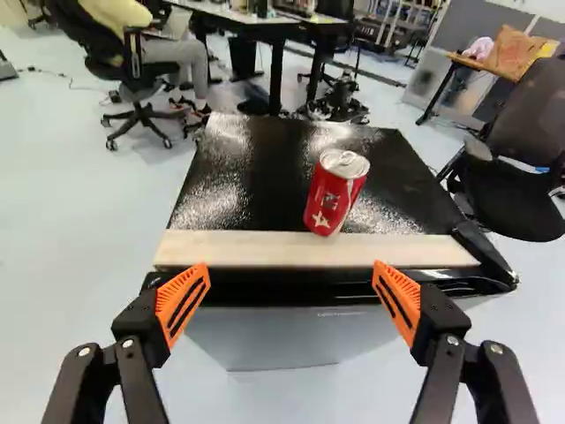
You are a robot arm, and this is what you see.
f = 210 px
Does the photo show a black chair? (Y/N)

Y

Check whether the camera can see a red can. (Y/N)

Y

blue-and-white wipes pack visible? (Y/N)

N

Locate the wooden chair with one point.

I can't tell, because I don't see any wooden chair.

